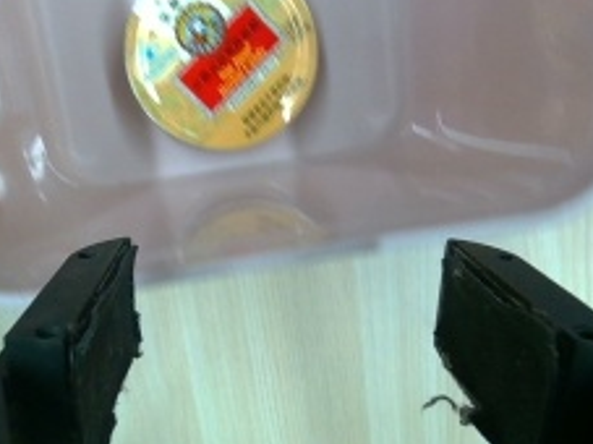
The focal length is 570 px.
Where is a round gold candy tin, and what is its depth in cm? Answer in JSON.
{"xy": [220, 27], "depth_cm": 20.1}
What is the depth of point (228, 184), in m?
0.24
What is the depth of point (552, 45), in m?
0.14
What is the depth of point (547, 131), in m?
0.14
